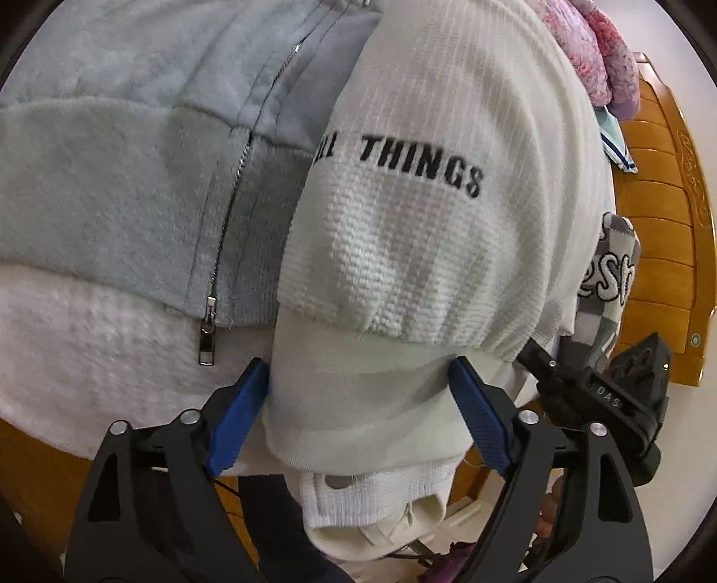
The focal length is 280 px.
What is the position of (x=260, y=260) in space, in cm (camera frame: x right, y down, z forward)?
(-4.1, -1.2, 11.0)

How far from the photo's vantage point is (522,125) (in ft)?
0.230

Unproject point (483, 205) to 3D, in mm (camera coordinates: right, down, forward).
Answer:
(40, -27, 78)

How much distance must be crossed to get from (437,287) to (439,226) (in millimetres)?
19

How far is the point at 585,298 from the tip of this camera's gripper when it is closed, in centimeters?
38.3

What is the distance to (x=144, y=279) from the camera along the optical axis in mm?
85

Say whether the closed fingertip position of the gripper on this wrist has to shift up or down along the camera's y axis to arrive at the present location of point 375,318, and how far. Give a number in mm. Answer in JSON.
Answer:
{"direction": "up", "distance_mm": 26}

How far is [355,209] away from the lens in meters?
0.075

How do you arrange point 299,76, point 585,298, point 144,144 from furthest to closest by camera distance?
point 585,298
point 299,76
point 144,144

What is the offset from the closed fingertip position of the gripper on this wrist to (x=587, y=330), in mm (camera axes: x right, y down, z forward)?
(332, 25, 162)

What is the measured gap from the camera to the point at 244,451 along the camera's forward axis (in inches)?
4.64

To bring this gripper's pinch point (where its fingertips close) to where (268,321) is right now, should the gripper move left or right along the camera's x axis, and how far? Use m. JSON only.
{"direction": "left", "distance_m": 0.039}

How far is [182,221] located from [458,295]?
0.108 metres

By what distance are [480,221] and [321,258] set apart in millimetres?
51

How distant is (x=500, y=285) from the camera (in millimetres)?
95

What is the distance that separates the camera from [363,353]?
0.299ft

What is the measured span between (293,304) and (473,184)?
68 millimetres

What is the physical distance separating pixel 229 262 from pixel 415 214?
0.075 metres

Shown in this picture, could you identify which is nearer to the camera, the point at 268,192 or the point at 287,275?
the point at 287,275

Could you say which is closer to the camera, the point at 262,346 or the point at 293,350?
the point at 293,350

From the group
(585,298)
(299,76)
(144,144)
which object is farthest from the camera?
(585,298)

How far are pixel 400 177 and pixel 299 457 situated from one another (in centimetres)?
11.5

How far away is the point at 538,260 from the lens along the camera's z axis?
0.299 ft

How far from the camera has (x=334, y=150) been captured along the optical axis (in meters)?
0.074

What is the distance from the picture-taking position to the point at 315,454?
0.103m

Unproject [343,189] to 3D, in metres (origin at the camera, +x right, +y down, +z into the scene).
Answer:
(-0.004, -0.028, 0.074)
